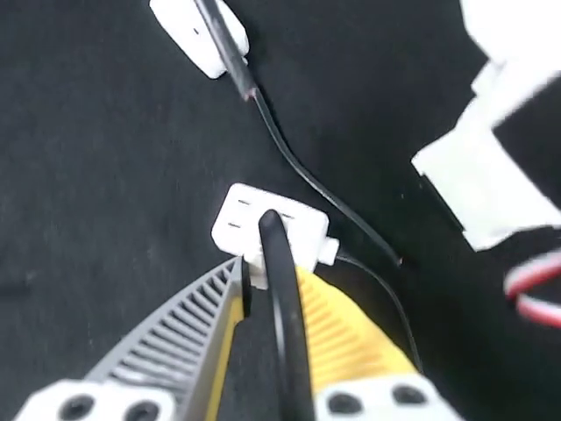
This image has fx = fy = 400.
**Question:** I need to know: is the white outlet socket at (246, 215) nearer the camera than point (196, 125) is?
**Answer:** yes

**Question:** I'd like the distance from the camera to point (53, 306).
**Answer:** roughly 20.1 cm

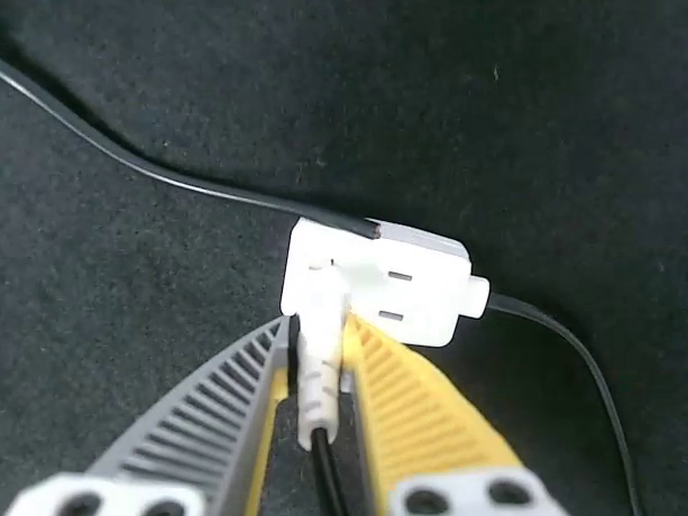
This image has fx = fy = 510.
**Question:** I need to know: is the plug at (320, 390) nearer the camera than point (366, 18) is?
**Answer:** yes

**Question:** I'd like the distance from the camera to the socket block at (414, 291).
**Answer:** roughly 15.0 cm

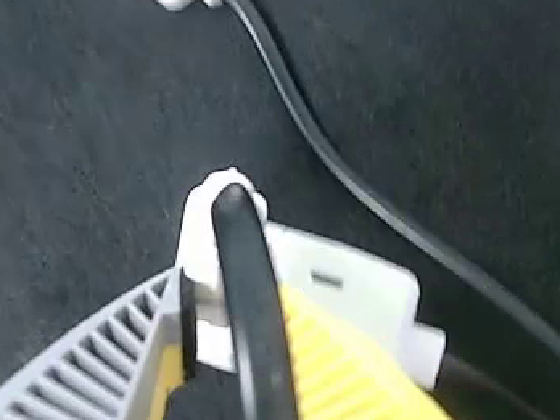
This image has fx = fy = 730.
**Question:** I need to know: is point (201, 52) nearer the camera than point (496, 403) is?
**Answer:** no

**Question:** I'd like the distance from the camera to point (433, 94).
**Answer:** roughly 18.0 cm

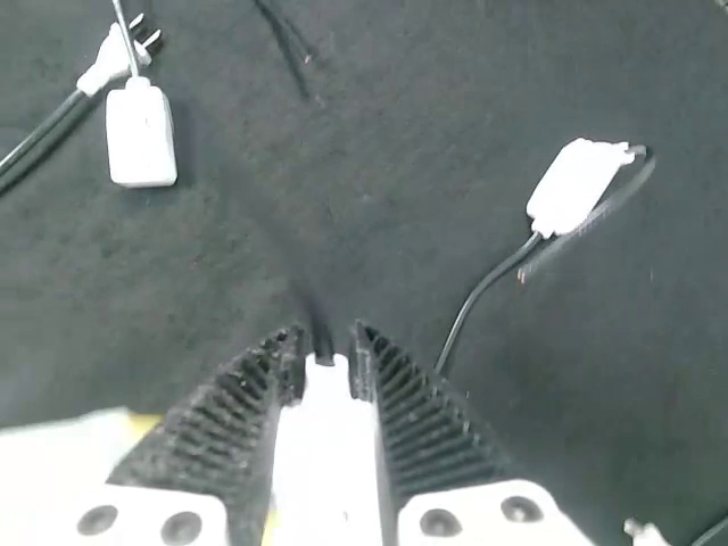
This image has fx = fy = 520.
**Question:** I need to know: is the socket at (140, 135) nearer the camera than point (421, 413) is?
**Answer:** no

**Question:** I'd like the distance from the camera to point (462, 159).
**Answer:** roughly 31.0 cm

